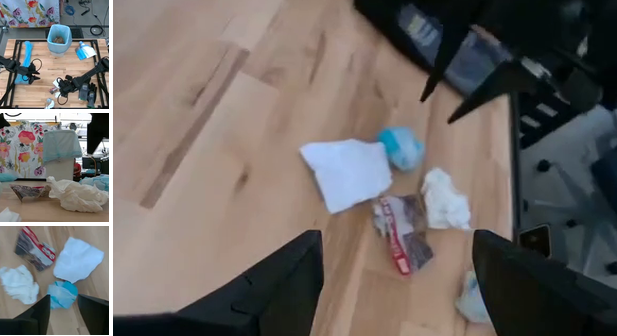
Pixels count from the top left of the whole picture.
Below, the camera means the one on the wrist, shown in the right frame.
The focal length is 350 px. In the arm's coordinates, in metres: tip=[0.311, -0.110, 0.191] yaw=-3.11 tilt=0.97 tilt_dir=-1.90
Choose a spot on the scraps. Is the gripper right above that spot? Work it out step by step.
Scraps: at (402, 222)
Going straight down, the gripper lands at: (263, 327)
Error right in the picture ≈ 0.116 m
Error up in the picture ≈ 0.103 m
Picture right, in the arm's axes = (cos(yaw), sin(yaw)) = (cos(-3.11), sin(-3.11)) = (-1.000, -0.032)
Picture up, in the arm's axes = (-sin(yaw), cos(yaw)) = (0.032, -1.000)
Move = error right * picture right + error up * picture up = 0.116 * (-1.000, -0.032) + 0.103 * (0.032, -1.000) = (-0.113, -0.107) m
Goal = tip + move = (0.311, -0.110) + (-0.113, -0.107) = (0.198, -0.217) m
Length of the move = sqrt((-0.113)^2 + (-0.107)^2) = 0.156 m
Lined up (within 0.02 m)? 0.156 >= 0.02, so no
